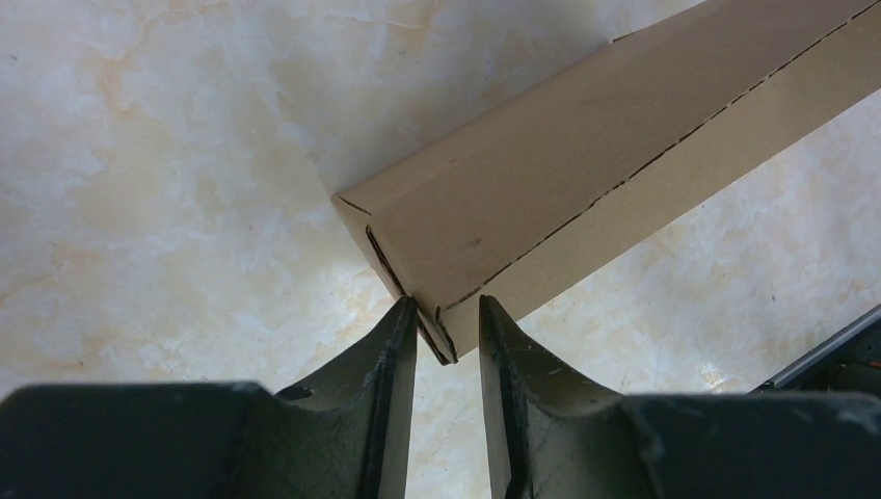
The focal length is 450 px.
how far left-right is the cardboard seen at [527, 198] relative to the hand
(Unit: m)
right: 0.029 m
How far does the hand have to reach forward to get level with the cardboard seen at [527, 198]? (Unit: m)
roughly 0.039 m
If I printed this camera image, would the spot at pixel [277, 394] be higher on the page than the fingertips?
no
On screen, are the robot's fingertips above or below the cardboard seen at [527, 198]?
below
